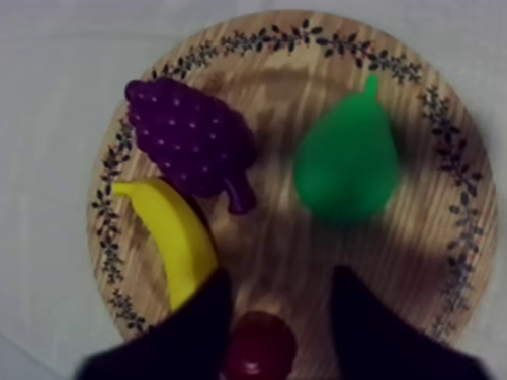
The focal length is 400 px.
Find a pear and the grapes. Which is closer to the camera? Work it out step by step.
Pear: pixel (345, 164), depth ~ 20.8 cm
Grapes: pixel (188, 136), depth ~ 23.6 cm
Compare the depths: 20.8 < 23.6
Answer: pear
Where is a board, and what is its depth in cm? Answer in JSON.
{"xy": [456, 253], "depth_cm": 23.6}
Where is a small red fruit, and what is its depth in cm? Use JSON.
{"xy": [261, 344], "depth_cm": 22.8}
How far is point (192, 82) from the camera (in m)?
0.287
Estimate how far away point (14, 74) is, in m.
0.342
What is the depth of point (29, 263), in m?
0.314
